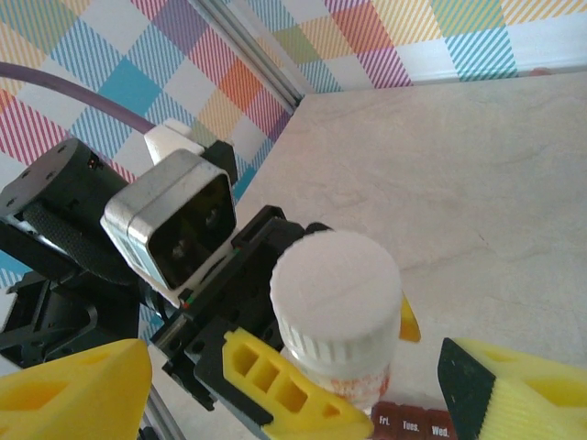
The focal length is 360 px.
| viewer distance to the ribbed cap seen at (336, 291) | 4.3 in. |
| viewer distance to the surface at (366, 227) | 21.6 in. |
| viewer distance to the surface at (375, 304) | 4.1 in. |
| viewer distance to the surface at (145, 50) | 27.2 in. |
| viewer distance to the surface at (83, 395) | 2.6 in. |
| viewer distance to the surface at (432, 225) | 18.9 in. |
